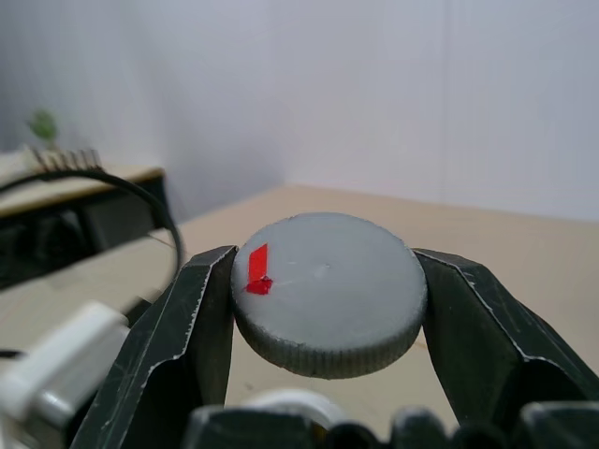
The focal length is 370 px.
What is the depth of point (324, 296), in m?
0.083
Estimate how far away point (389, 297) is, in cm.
8.2
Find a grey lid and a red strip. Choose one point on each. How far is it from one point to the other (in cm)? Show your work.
Grey lid: pixel (340, 313), depth ~ 7.9 cm
Red strip: pixel (258, 282), depth ~ 8.7 cm
Difference across the image ~ 1.9 cm
Depth difference = 8.7 - 7.9 = 0.8 cm
Total distance = sqrt(difference across the image**2 + depth difference**2) = sqrt(1.9**2 + 0.8**2) = 2.1 cm
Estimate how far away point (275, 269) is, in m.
0.089
